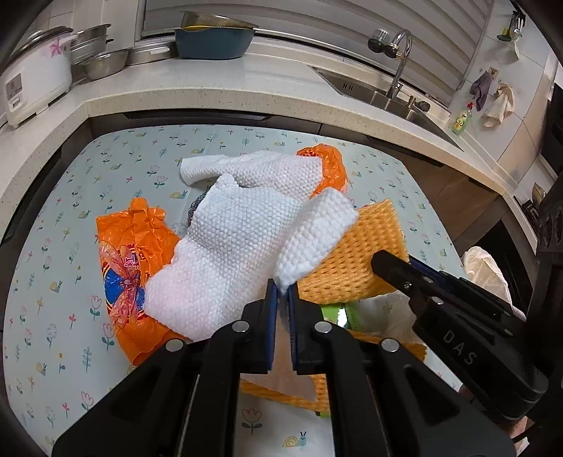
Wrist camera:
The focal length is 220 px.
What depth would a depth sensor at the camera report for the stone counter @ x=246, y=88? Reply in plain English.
It's roughly 32.3 cm from the lens.
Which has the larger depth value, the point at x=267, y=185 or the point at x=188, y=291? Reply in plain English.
The farther one is the point at x=267, y=185.
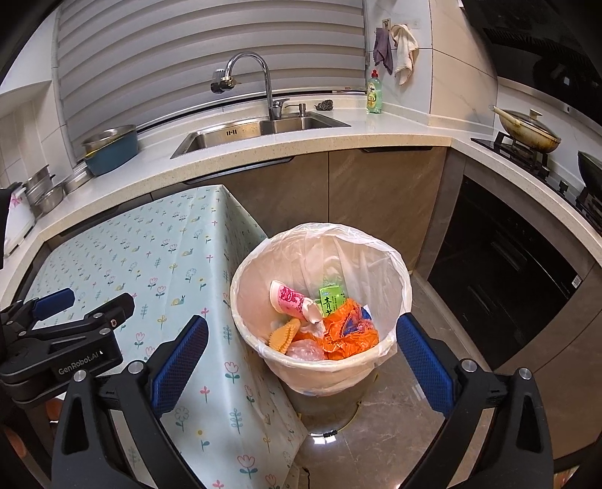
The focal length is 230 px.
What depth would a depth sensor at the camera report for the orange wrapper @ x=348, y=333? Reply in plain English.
It's roughly 34.9 cm from the lens.
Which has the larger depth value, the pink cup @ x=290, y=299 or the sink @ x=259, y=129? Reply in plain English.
The farther one is the sink.
